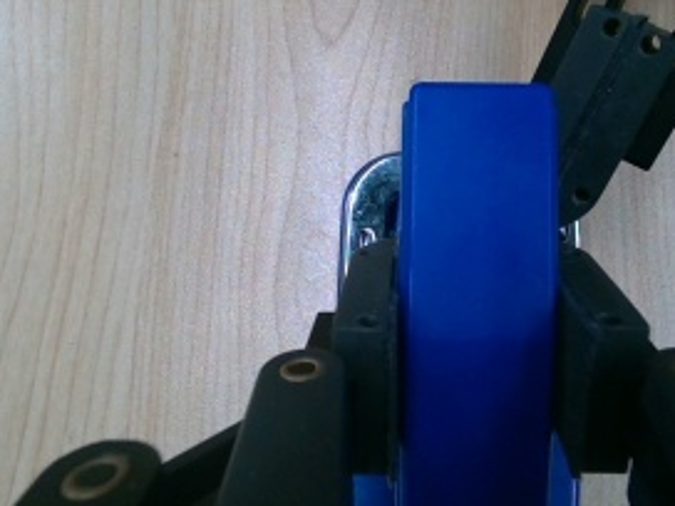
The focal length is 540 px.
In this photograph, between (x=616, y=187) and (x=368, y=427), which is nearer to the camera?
(x=368, y=427)

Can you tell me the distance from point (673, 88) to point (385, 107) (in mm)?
76

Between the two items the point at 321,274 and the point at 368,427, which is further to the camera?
the point at 321,274

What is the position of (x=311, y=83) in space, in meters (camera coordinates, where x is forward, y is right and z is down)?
(0.148, -0.007, -0.046)

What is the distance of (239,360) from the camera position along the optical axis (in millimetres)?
138

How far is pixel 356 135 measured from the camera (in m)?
0.143

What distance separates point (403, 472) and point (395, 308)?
2.2 centimetres

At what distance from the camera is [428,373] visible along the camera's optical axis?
0.228 ft

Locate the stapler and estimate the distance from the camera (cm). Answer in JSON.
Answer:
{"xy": [480, 204], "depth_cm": 7.0}

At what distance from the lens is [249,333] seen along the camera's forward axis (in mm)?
139

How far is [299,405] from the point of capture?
6.1 centimetres

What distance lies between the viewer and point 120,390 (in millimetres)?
142

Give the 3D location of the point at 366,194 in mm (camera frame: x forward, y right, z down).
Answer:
(111, 6, -12)

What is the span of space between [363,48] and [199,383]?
3.84 inches

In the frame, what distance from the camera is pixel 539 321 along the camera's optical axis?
68 mm

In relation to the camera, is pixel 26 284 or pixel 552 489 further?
pixel 26 284

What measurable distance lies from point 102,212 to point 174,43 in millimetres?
51

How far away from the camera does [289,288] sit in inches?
5.49
